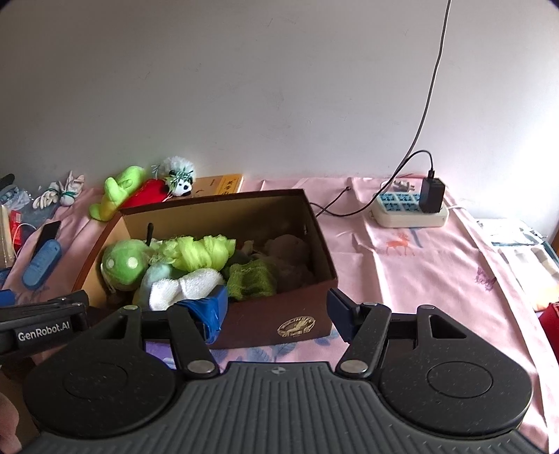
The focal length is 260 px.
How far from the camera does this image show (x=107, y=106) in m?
0.565

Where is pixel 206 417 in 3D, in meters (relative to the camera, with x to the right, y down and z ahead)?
(-0.014, 0.038, 0.040)

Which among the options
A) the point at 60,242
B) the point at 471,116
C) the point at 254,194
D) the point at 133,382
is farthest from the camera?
the point at 471,116

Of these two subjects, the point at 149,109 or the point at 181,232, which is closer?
the point at 181,232

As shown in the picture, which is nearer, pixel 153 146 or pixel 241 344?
pixel 241 344

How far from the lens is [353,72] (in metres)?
0.532

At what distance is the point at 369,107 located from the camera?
1.910ft

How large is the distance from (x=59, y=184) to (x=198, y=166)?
1.729 feet

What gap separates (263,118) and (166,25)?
1.203 feet

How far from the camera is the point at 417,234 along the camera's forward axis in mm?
478

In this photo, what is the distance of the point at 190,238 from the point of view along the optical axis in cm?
34.1

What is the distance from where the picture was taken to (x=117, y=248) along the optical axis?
0.313 meters

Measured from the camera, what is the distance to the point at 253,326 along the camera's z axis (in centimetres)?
26.8

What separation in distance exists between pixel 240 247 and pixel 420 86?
0.600 metres

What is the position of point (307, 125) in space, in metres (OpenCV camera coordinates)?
(0.071, -0.256, 0.620)

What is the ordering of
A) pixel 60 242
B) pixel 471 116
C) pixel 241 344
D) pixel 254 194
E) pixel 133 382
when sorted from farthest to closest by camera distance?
pixel 471 116
pixel 60 242
pixel 254 194
pixel 241 344
pixel 133 382

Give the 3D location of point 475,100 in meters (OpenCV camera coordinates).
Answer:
(0.570, -0.370, 0.527)

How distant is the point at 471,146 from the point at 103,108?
1.103 metres

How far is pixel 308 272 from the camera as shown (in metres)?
0.376

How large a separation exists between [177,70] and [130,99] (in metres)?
0.162

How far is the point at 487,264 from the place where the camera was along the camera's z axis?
383mm

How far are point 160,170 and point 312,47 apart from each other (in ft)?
1.612

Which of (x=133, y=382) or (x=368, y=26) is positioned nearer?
(x=133, y=382)
